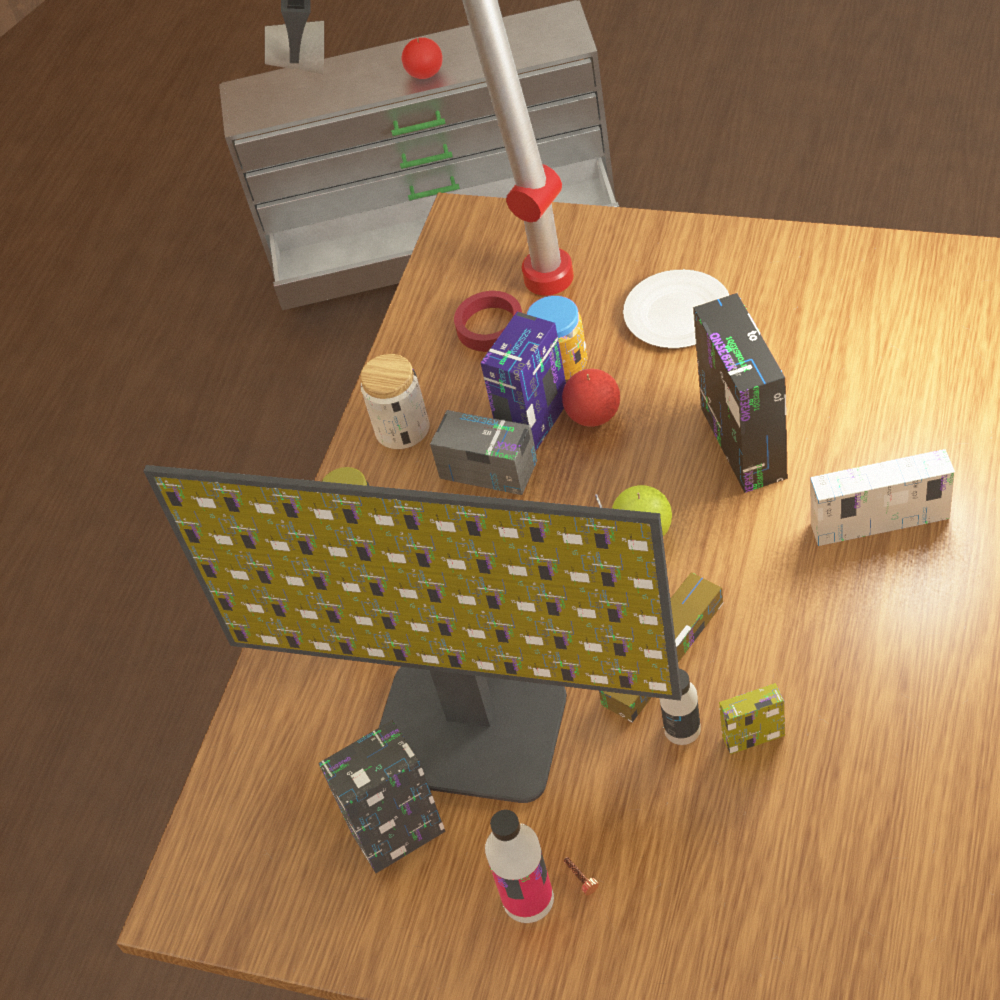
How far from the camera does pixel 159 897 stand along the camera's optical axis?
1.970 metres

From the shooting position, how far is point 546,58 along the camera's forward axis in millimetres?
3148

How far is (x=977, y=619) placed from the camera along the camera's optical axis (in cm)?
203.7

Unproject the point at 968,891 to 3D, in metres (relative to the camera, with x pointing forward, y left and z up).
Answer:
(1.830, -0.508, -0.425)

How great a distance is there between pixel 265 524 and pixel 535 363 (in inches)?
22.35

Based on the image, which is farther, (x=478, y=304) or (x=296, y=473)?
(x=296, y=473)

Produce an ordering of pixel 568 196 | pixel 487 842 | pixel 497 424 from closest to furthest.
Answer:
pixel 487 842
pixel 497 424
pixel 568 196

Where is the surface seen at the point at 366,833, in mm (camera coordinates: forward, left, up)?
(1878, 149, -371)

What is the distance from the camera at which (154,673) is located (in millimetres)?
2924

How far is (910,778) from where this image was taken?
75.67 inches

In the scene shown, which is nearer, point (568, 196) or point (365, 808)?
point (365, 808)

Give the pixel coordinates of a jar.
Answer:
(394, 401)

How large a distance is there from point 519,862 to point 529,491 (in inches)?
24.56

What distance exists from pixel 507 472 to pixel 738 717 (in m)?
0.496

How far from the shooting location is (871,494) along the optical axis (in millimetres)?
2070

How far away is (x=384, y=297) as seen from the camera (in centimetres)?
341.4

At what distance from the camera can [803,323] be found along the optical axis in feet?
7.790

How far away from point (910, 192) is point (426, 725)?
1.840 metres
